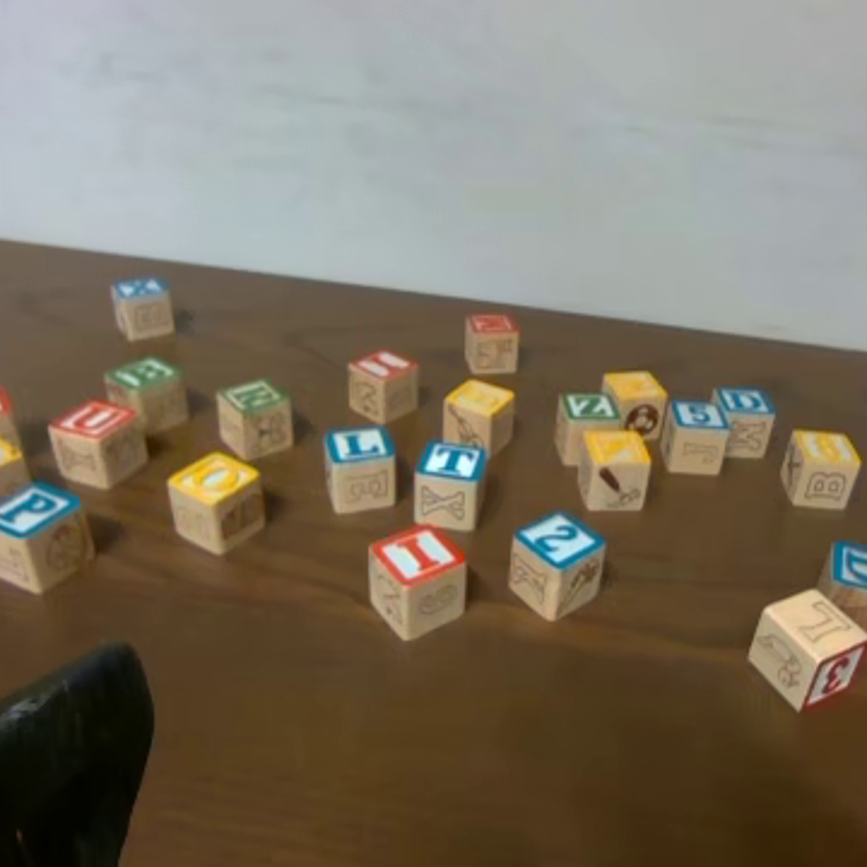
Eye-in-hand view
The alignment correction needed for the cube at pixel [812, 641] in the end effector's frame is 10.5 centimeters right and 12.5 centimeters down.
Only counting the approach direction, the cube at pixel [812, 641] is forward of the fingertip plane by 16.6 centimeters.
